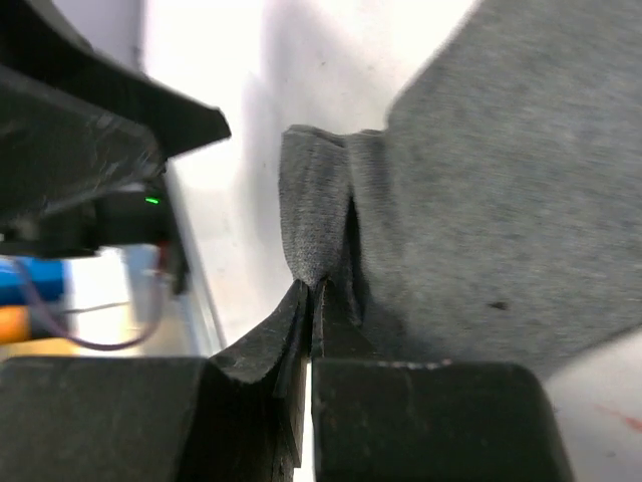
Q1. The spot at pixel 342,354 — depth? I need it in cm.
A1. approx. 7.8cm

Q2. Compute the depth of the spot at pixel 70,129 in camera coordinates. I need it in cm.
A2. approx. 11.5cm

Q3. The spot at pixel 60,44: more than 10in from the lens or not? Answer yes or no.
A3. no

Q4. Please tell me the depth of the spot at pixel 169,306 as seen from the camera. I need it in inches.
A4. approx. 19.1in

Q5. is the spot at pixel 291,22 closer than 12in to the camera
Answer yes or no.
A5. yes

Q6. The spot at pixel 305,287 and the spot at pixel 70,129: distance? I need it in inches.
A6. approx. 3.4in

